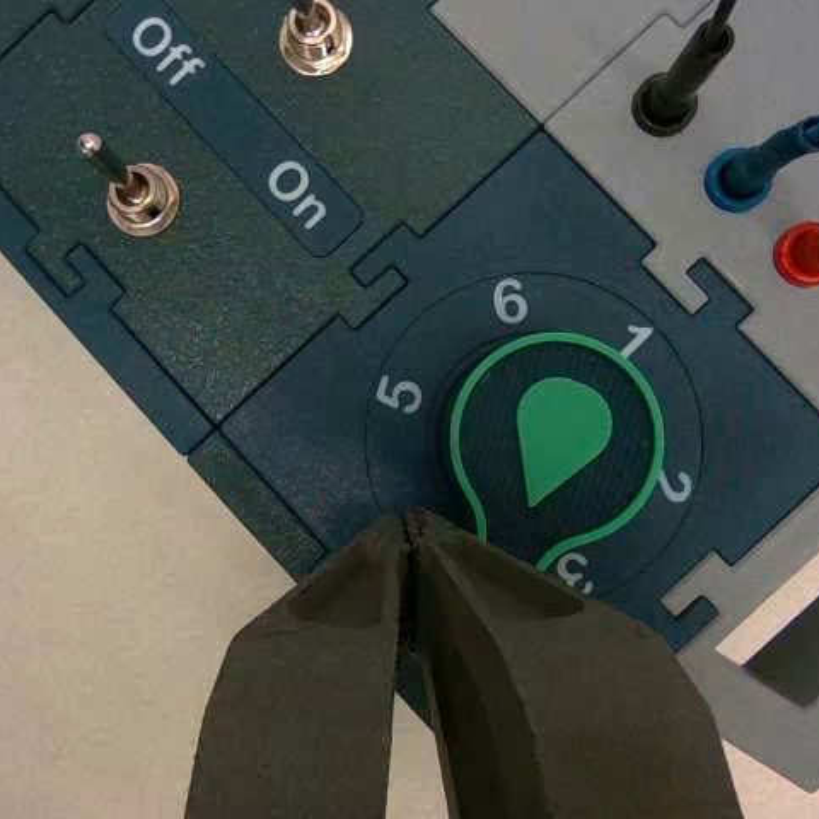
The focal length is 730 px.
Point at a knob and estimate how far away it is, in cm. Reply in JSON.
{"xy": [560, 437], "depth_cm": 13.7}
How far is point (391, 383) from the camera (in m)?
0.161
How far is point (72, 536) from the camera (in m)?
0.252
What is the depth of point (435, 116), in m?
0.162
